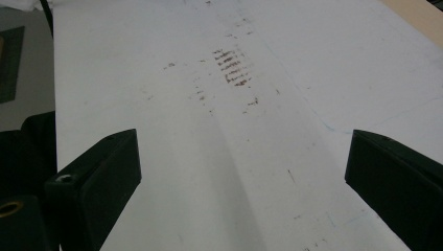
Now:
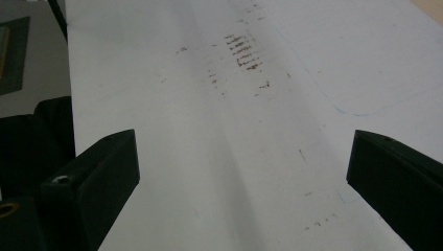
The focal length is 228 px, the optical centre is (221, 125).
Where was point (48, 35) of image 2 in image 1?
[42, 44]
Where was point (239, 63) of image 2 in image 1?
[228, 79]
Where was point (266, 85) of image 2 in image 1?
[255, 102]
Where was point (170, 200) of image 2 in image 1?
[155, 225]
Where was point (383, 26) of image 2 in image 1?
[373, 40]
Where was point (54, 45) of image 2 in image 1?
[49, 55]
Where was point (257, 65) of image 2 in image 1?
[246, 81]
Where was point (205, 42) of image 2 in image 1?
[193, 57]
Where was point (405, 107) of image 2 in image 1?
[396, 124]
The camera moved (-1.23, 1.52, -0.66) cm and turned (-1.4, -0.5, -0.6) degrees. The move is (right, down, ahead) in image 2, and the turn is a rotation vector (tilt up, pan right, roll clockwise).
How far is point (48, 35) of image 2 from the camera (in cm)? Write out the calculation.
In image 1: (42, 44)
Lens distortion: small
With the camera's turn undone = (42, 44) rotated by (1.4, 0.5, 0.6) degrees = (44, 36)
Disparity in x = 44 - 48 = -4 px, too small to triangulate
Depth ≈ 132.7 cm
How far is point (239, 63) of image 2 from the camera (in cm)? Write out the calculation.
In image 1: (228, 79)
Lens distortion: small
With the camera's turn undone = (228, 79) rotated by (1.4, 0.5, 0.6) degrees = (231, 73)
Disparity in y = 73 - 63 = 10 px
Pixels from centre = 73 - 125 = -52 px
Depth = (focal length × move down - pixels from centre × move ahead) / disparity = (228 × 1.52 - (-52) × (-0.66)) / 10 = (346.56 - 34.32) / 10 = 312.24 / 10 = 31.2 cm
